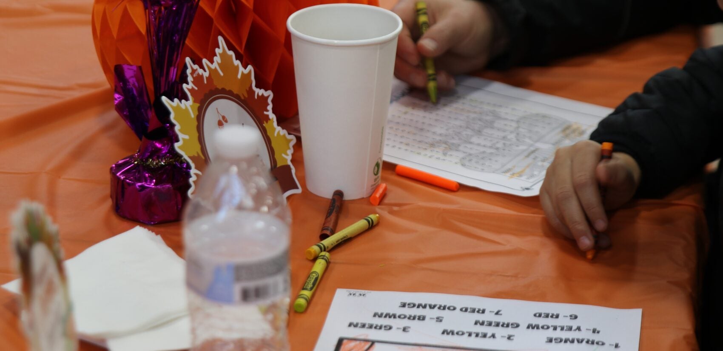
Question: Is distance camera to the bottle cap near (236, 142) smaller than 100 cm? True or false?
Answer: true

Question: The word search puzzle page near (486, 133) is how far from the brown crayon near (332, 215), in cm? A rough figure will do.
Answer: 24 cm

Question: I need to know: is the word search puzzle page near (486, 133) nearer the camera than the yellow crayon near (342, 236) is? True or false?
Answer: false

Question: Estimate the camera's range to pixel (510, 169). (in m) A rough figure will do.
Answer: 0.96 m

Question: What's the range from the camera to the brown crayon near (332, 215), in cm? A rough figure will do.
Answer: 86 cm

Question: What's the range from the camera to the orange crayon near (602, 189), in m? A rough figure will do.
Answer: 0.88 m

